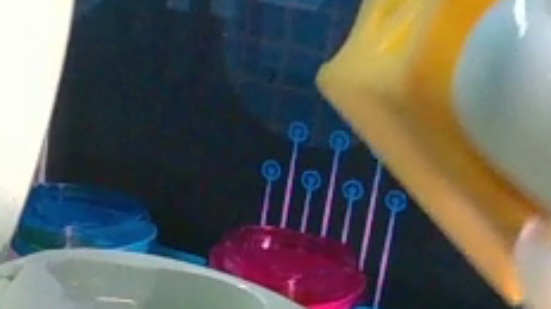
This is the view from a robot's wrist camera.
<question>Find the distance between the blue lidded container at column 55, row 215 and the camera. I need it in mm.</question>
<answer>approximately 587 mm</answer>
